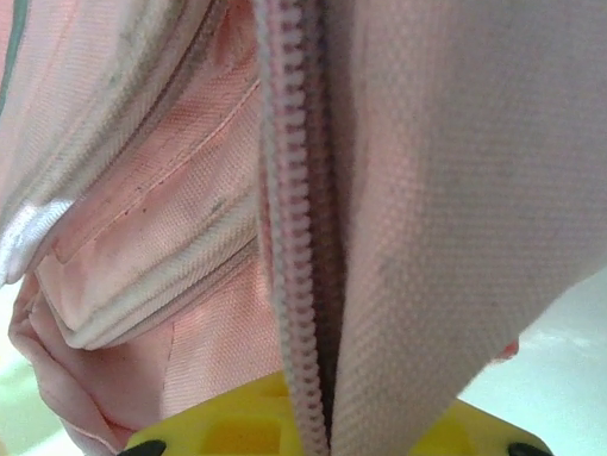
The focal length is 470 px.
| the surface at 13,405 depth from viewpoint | 63.0 centimeters |
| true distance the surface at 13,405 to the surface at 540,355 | 68.6 centimeters |
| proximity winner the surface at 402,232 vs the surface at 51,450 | The surface at 402,232 |
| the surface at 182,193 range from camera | 14.2 centimeters |
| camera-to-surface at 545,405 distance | 16.2 centimeters |
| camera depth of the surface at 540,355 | 15.6 centimeters |
